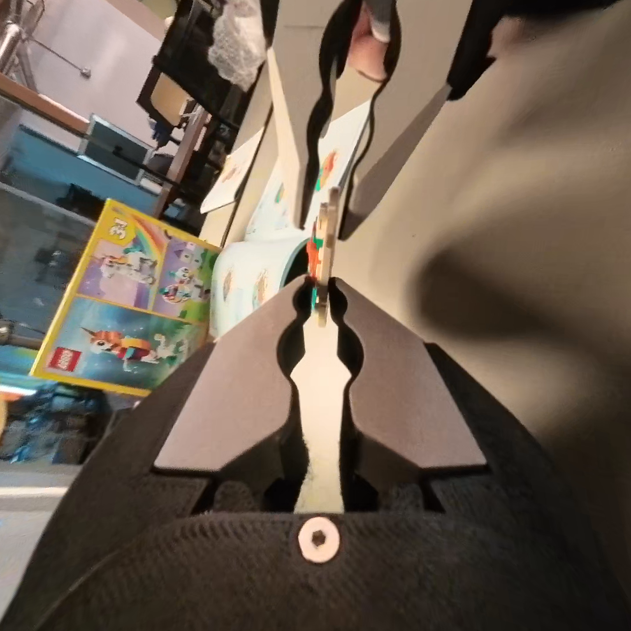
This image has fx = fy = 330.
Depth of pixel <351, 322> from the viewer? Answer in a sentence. I'd estimate 0.105 m.
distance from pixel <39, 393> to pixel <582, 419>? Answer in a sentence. My estimate is 6.633 m.
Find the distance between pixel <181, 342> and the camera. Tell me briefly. Approximately 0.385 m.
